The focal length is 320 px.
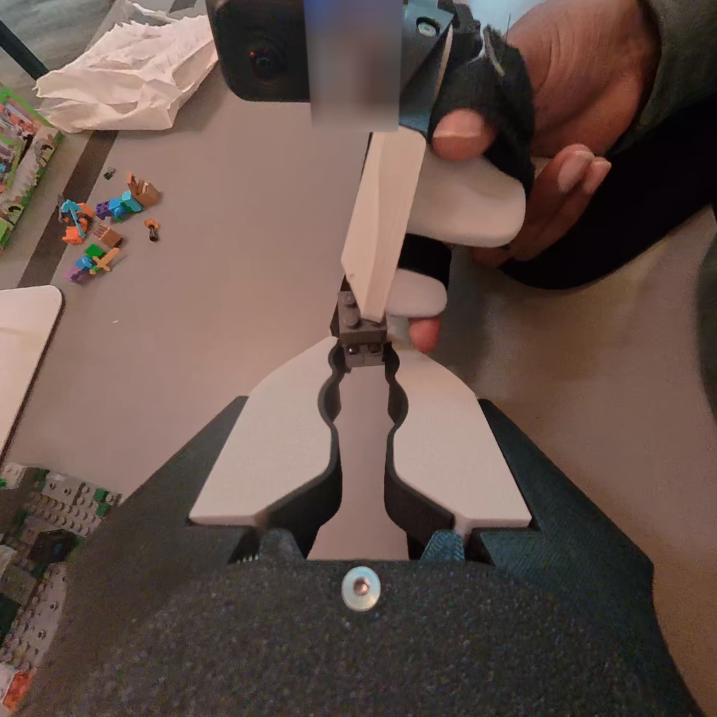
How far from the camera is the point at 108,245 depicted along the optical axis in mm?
332

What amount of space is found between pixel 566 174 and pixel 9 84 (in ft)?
12.905

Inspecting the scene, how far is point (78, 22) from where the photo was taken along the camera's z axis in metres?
2.495

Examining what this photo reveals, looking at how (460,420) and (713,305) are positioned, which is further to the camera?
(713,305)

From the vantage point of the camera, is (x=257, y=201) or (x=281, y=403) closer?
(x=281, y=403)

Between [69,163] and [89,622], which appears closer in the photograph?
[89,622]

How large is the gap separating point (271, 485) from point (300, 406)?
0.085 ft

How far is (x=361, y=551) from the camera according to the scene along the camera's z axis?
0.186 meters

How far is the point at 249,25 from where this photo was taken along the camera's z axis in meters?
0.143

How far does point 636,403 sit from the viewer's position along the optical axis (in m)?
0.176

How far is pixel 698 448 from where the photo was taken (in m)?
0.162

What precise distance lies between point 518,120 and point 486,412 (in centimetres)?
9.6

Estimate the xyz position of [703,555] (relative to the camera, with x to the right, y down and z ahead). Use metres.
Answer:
(0.164, 0.094, 0.147)

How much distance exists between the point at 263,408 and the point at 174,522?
0.034m

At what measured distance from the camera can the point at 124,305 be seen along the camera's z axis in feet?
1.008

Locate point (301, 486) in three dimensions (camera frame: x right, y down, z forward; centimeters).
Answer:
(-1.2, 2.7, 6.8)

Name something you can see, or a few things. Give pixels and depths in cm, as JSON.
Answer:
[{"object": "grey table", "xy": [215, 314], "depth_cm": 27.6}]

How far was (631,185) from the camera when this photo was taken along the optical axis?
201 mm
